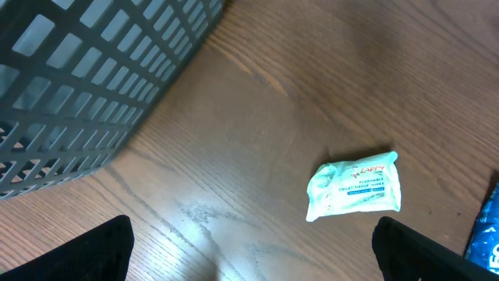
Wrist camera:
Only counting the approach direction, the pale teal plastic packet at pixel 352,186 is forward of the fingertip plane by 21 cm.
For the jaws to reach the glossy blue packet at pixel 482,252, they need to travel 32 cm right, 21 cm down and 17 cm forward.
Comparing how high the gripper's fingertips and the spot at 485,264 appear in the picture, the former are higher.
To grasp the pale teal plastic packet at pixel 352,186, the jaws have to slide right.
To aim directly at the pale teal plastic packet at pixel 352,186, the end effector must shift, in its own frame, down.
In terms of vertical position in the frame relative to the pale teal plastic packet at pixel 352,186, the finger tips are further down.
